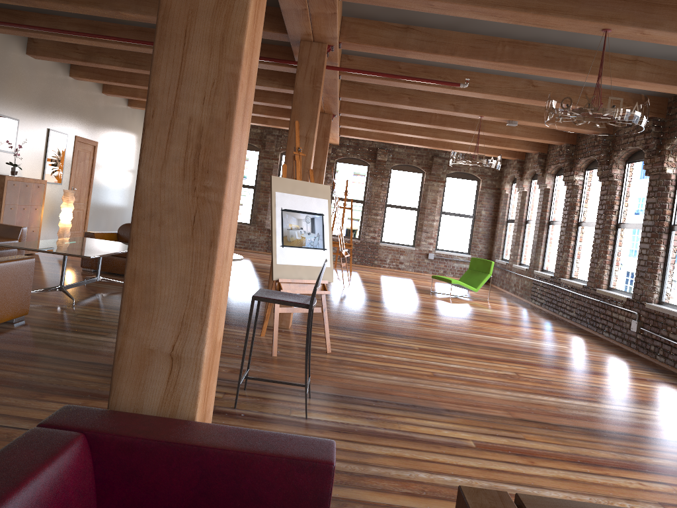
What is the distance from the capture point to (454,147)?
44.5 ft

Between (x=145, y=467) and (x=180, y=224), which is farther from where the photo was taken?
(x=180, y=224)

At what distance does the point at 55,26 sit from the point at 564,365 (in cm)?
754

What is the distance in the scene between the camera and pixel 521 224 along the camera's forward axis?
13509mm

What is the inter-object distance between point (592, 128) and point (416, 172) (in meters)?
10.4

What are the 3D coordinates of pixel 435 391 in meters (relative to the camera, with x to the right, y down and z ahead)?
(0.77, 1.31, 4.68)

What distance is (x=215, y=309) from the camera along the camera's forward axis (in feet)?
6.39

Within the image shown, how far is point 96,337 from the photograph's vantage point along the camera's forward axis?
4.92m

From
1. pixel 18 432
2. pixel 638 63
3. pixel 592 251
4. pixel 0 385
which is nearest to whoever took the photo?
pixel 18 432

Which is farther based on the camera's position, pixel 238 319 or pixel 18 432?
pixel 238 319

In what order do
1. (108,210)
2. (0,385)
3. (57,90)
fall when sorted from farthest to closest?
(108,210)
(57,90)
(0,385)

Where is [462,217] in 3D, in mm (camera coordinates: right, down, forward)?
(3316, -258, 15667)

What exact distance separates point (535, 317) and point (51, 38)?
854 centimetres

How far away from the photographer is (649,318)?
7546 mm

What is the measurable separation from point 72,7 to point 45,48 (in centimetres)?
334

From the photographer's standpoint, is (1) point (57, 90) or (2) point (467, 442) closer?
(2) point (467, 442)

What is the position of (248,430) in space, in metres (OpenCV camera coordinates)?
(-0.28, 0.63, 1.82)

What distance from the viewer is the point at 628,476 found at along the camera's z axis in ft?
11.3

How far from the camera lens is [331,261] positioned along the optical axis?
5627mm

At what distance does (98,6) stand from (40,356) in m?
3.87

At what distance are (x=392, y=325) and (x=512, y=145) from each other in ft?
20.6

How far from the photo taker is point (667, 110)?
7.69 m

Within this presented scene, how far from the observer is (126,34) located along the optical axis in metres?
7.69
